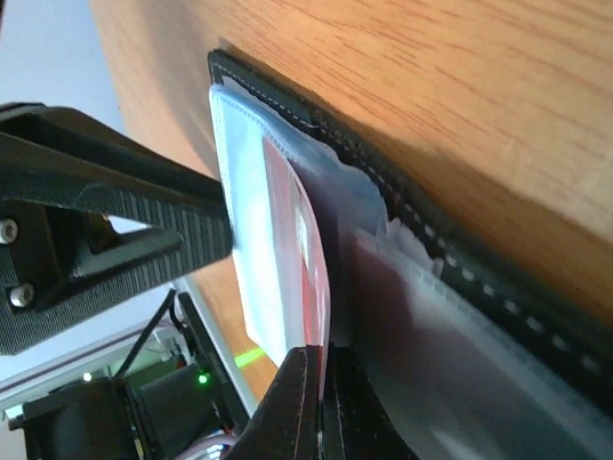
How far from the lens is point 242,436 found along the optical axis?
61 millimetres

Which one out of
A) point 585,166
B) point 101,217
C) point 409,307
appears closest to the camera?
point 585,166

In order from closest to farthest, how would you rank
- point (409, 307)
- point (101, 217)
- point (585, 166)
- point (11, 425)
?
point (585, 166) < point (409, 307) < point (101, 217) < point (11, 425)

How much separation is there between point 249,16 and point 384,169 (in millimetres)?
56

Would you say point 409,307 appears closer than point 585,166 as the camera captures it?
No

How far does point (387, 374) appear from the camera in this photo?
0.290 ft

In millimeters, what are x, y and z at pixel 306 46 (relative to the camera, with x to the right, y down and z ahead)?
(0, -35, 84)

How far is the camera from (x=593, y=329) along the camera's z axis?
0.158 feet

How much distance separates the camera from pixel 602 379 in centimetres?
4.7

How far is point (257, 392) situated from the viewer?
0.298 metres

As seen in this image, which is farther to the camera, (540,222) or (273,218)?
(273,218)

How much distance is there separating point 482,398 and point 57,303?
0.128m

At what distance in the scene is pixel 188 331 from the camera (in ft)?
1.417

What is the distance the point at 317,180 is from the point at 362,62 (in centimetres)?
2.3

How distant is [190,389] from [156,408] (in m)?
0.028

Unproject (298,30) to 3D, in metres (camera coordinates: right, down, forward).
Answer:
(-0.002, -0.038, 0.084)

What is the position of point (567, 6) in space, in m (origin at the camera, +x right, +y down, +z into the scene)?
(0.024, -0.021, 0.040)

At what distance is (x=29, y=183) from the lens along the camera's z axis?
121 millimetres

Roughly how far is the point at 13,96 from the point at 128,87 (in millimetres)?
221

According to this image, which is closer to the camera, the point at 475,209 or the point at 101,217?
the point at 475,209

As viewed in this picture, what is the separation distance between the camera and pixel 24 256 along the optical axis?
13.4 cm

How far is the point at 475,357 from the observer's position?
63 mm
